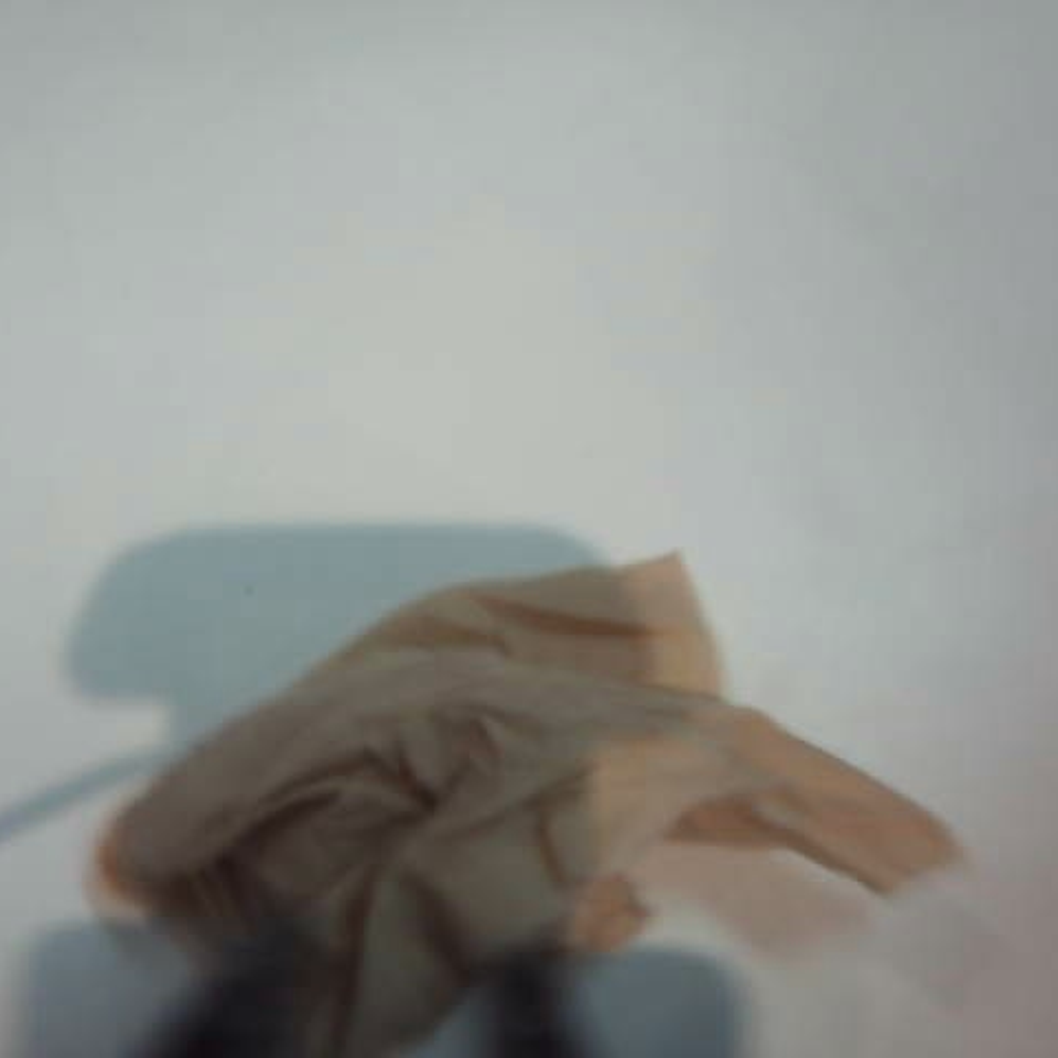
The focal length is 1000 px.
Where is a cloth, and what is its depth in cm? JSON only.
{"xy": [448, 799], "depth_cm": 13.6}
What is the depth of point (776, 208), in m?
0.182
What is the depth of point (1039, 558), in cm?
15.3
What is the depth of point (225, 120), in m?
0.195
